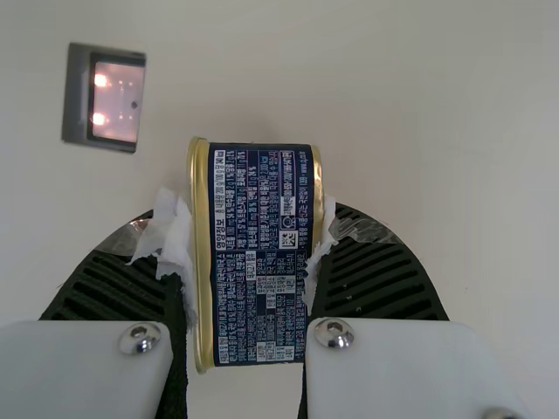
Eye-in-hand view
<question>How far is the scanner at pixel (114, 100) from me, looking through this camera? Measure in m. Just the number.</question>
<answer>0.217</answer>
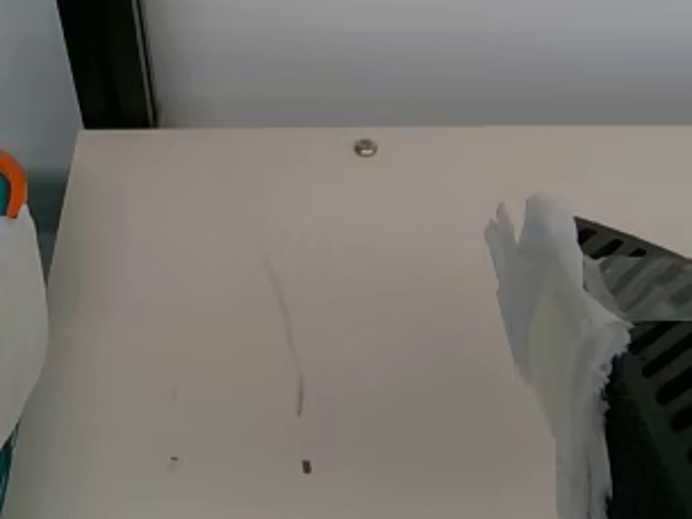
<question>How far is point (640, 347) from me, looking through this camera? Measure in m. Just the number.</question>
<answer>0.093</answer>
